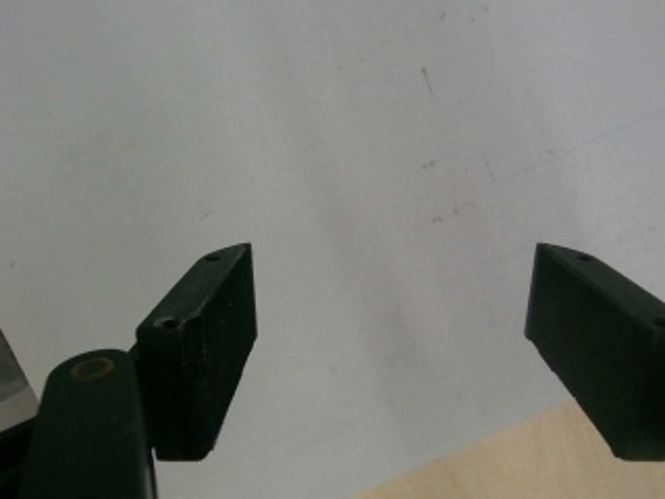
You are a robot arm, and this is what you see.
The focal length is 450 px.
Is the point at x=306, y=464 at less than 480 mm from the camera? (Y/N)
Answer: Y
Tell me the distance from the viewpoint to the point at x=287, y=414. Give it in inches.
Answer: roughly 9.1 in
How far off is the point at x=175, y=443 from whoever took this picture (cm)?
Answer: roughly 7.3 cm
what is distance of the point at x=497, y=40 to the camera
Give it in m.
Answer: roughly 0.216 m
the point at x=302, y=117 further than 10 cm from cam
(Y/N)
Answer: Y
